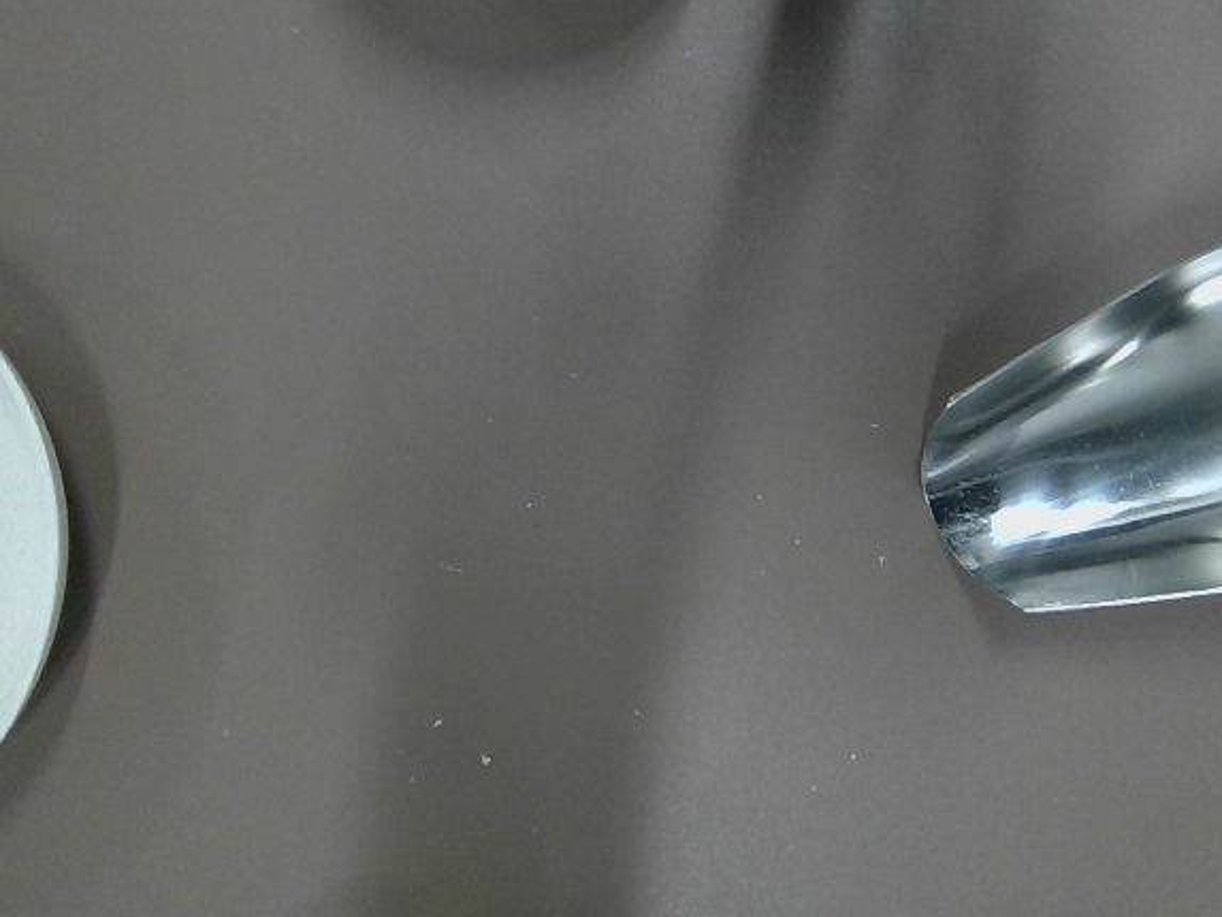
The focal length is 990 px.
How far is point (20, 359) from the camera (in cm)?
32.9
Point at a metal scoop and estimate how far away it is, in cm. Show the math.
Position in the image: (1163, 453)
Opposite edges: (1134, 291), (1172, 598)
Apparent size = sqrt((1172 - 1134)^2 + (598 - 291)^2) = 309 px
Actual size: about 9.3 cm
Depth = focal length * actual size / apparent size = 990 * 9.3 / 309 = 29.8 cm
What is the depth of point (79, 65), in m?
0.33
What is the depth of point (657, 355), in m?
0.32
